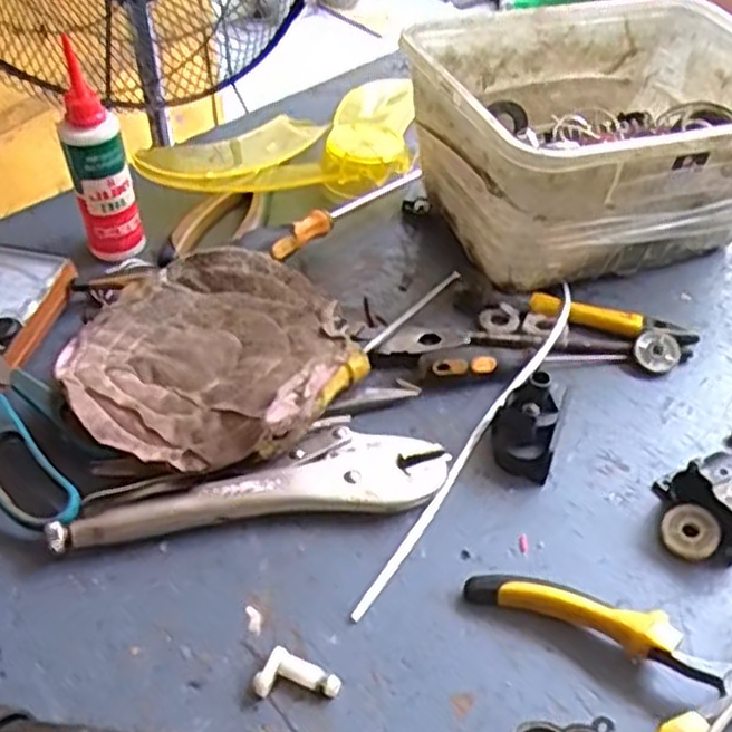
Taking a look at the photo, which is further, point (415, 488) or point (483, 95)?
point (483, 95)

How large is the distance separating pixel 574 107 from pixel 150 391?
426 millimetres

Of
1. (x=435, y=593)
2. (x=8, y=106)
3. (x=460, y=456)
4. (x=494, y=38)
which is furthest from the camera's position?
(x=8, y=106)

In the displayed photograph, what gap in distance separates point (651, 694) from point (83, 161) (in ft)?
1.56

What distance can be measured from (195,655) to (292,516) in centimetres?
9.1

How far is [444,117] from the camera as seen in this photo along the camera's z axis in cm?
55.7

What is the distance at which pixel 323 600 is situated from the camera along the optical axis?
0.43 m

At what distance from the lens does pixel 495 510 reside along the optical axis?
1.527ft

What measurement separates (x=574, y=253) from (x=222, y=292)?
0.794 feet

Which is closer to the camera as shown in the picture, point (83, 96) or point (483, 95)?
point (83, 96)

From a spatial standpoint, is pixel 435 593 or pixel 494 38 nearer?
pixel 435 593

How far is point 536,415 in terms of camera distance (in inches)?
18.33

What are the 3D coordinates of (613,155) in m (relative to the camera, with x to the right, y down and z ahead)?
(0.148, -0.126, 0.486)

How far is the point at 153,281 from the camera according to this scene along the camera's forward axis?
0.56m

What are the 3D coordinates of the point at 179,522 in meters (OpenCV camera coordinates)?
(-0.104, 0.087, 0.450)

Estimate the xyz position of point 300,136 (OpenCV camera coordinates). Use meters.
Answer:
(-0.060, -0.209, 0.741)

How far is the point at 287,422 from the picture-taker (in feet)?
1.48

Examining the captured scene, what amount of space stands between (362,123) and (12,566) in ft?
1.47

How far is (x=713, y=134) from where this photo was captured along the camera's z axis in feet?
1.64

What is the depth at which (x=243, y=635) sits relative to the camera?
1.361 feet

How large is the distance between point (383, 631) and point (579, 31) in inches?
18.82

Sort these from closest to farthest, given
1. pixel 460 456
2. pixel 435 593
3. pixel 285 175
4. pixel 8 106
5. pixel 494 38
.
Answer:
pixel 435 593 < pixel 460 456 < pixel 494 38 < pixel 285 175 < pixel 8 106

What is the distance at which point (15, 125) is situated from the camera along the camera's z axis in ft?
4.05
